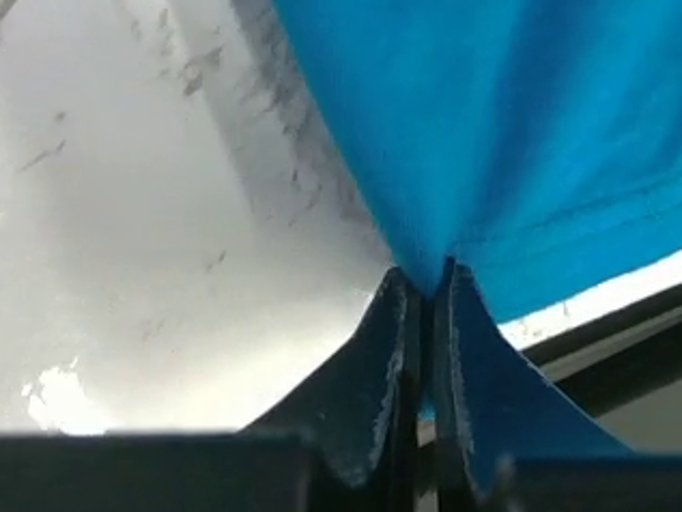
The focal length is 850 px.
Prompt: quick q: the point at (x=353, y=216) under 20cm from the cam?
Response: yep

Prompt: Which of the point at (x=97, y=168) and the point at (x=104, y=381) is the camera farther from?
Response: Looks like the point at (x=104, y=381).

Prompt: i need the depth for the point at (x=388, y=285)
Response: The camera is 13.3cm from the point at (x=388, y=285).

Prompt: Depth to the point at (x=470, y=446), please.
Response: Maybe 7.5cm.

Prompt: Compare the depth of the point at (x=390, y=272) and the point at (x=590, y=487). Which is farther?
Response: That would be the point at (x=390, y=272).

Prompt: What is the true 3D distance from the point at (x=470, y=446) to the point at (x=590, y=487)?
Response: It comes to 4.4cm.

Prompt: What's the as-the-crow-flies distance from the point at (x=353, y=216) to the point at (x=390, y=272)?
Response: roughly 1.3cm

